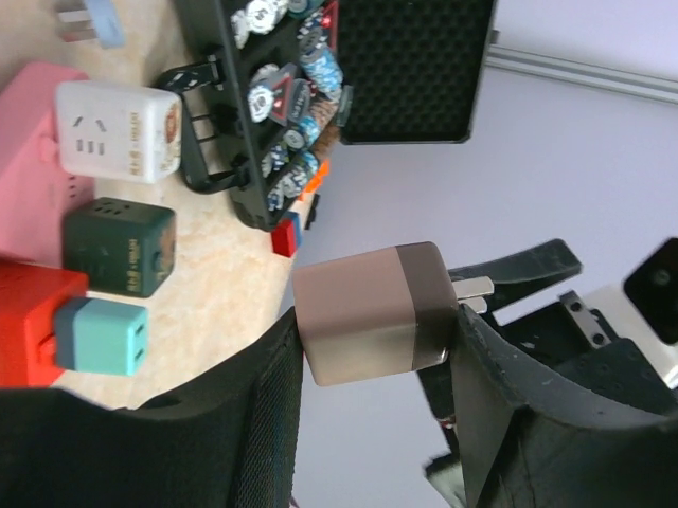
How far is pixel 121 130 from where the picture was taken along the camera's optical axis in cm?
29.4

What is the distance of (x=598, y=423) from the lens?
0.190ft

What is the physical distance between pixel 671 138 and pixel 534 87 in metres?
0.246

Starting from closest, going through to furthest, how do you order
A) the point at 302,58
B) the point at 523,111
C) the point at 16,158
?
1. the point at 16,158
2. the point at 302,58
3. the point at 523,111

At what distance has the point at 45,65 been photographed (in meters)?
0.312

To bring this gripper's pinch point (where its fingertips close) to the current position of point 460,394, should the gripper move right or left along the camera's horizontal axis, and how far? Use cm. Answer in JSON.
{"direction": "right", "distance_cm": 1.9}

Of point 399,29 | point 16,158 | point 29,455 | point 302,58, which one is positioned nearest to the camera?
point 29,455

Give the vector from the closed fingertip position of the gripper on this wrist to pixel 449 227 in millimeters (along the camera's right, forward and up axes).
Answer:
(187, 666, 68)

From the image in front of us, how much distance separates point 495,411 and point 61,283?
0.933 ft

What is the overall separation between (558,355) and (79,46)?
1.250 feet

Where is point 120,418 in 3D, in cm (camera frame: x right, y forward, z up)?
(-1.9, 4.2, -1.5)

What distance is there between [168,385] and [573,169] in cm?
71.2

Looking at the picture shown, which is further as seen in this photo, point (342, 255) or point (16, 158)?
point (342, 255)

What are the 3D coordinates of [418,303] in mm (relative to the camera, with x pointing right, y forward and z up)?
(22, 124, -13)

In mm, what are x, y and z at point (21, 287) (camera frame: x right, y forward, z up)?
(-181, 279, -19)

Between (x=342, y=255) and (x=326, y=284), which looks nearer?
(x=326, y=284)

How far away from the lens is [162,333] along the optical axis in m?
0.536

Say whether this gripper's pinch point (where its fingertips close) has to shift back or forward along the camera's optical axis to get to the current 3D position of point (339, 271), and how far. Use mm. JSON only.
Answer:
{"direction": "back", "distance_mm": 19}

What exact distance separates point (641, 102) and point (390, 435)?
0.736 m

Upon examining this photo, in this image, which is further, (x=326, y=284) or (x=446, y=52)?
(x=446, y=52)

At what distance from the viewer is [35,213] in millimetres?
294

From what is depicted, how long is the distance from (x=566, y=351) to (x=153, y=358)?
0.451 metres

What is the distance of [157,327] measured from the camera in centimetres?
52.4

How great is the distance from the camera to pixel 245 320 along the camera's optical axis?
72.2 centimetres

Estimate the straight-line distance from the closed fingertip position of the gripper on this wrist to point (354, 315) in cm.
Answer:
2.8

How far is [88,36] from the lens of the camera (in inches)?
13.39

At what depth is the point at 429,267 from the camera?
0.130 meters
